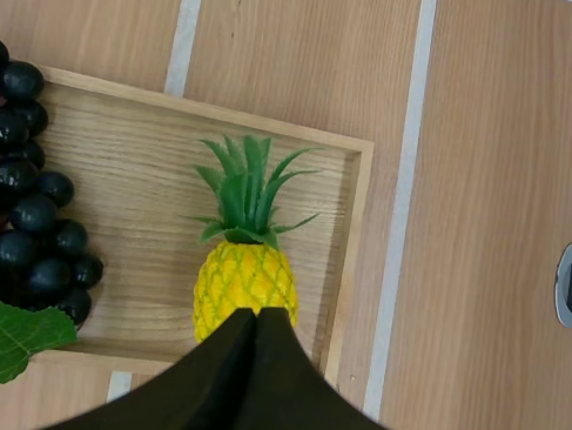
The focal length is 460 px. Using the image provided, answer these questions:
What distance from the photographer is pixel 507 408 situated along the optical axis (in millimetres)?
332

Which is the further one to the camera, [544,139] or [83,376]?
[544,139]

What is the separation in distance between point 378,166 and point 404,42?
9.2cm

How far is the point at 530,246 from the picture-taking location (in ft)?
1.104

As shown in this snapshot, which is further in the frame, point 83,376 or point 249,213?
point 83,376

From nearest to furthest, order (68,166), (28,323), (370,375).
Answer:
(28,323) → (68,166) → (370,375)

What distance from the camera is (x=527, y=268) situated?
0.336 metres

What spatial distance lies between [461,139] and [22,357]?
30.6 centimetres

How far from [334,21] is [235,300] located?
20.2 cm

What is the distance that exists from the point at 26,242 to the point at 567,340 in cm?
37.2

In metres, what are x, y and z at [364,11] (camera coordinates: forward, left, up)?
(0.314, -0.056, 0.144)

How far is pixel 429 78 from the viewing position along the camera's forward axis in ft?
1.058

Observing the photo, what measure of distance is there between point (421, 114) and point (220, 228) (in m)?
0.172

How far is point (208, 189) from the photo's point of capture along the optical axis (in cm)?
28.8

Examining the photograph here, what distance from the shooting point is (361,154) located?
290 mm

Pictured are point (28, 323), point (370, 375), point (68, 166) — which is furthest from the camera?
point (370, 375)

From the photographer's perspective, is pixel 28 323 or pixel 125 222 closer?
pixel 28 323

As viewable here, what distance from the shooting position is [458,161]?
326 millimetres

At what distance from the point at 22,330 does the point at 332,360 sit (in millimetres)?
171

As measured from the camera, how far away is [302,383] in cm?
7.5

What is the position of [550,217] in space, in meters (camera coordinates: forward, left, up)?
(0.340, -0.205, -0.002)

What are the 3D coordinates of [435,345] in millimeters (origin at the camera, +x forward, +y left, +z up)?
(323, -107, -94)

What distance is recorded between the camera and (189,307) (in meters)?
0.286
